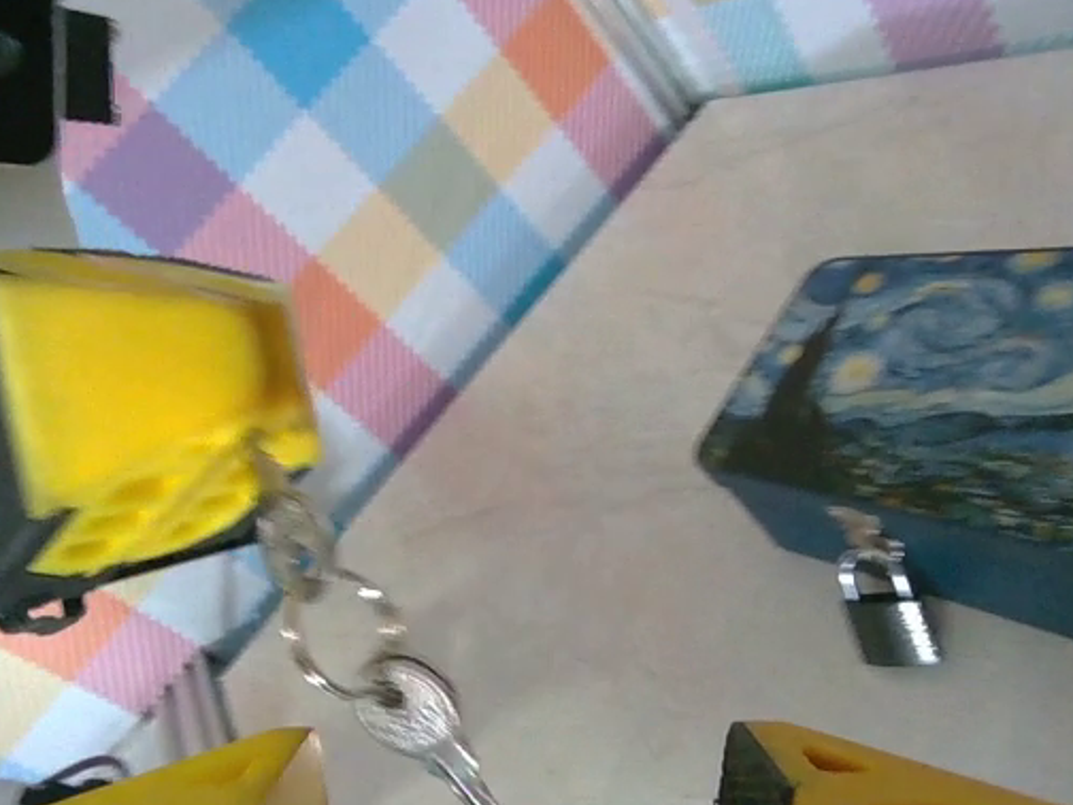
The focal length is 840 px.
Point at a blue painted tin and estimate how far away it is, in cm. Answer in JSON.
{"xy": [991, 422], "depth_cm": 29.5}
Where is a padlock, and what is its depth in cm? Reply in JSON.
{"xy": [890, 620], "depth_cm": 32.9}
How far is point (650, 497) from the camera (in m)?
0.508
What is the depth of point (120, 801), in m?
0.073
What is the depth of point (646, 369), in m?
0.594
